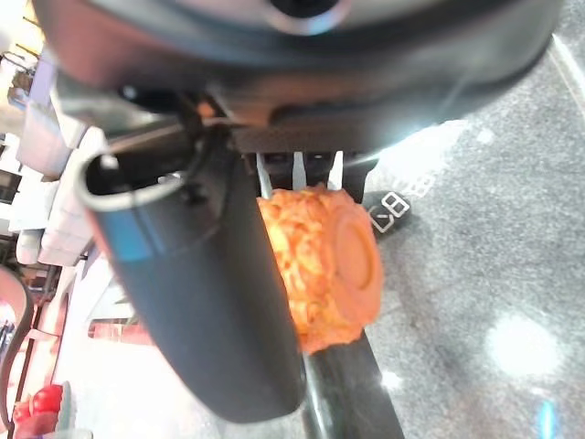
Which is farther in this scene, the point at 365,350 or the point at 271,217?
the point at 365,350

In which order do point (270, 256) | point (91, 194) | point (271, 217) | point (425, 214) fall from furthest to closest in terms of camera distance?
point (425, 214) → point (271, 217) → point (270, 256) → point (91, 194)

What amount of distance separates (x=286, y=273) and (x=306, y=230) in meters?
0.02

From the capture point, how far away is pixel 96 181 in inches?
1.93

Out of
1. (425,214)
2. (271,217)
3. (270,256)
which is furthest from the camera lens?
(425,214)

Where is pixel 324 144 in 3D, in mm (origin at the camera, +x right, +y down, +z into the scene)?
(8, -23, 76)

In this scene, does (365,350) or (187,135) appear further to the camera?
(365,350)

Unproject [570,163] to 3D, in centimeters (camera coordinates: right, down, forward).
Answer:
(11.8, -2.8, 11.6)

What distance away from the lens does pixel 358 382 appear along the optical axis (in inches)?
6.37

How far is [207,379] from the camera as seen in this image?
0.212ft

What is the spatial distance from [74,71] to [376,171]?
0.17 metres

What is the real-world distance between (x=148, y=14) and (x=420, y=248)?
15.1cm

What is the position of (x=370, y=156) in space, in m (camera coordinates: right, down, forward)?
(0.033, -0.031, 0.117)

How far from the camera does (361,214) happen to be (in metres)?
0.13

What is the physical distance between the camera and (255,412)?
7.6 cm

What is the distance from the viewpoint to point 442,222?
14.8cm

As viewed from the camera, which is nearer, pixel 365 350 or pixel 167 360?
pixel 167 360

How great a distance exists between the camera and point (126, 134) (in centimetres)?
4.9

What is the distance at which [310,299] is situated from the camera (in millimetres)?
110

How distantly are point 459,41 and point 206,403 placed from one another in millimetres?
93

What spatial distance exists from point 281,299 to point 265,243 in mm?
18

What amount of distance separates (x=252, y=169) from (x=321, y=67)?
73 millimetres

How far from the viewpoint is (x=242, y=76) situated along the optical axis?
4.8 centimetres
